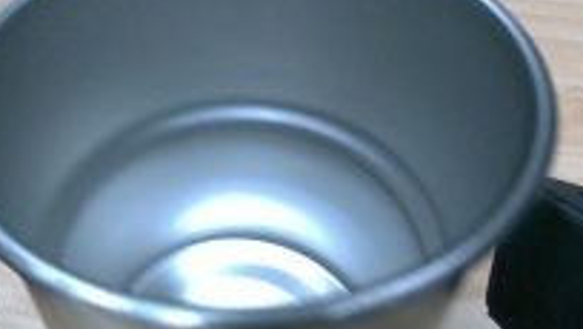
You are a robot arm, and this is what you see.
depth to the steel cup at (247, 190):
122 mm
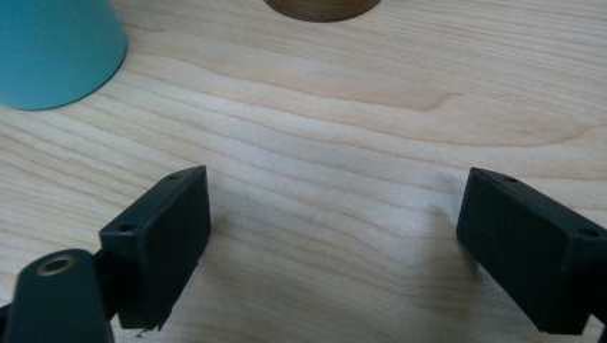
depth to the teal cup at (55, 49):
110 mm
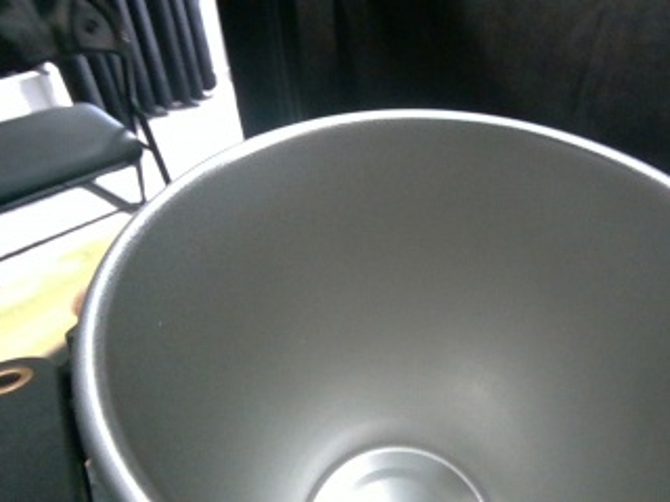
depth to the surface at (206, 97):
2339 mm
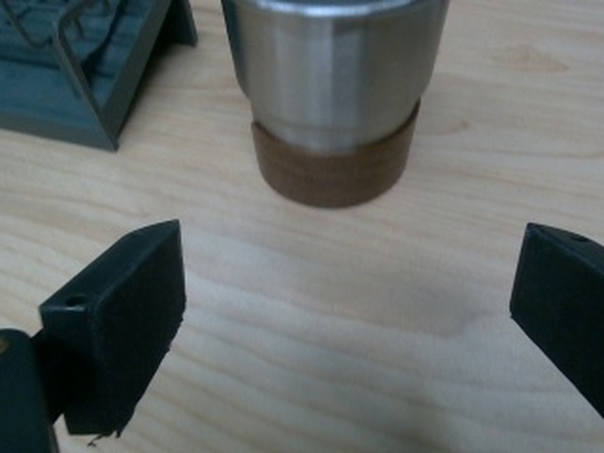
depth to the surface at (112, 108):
188 mm
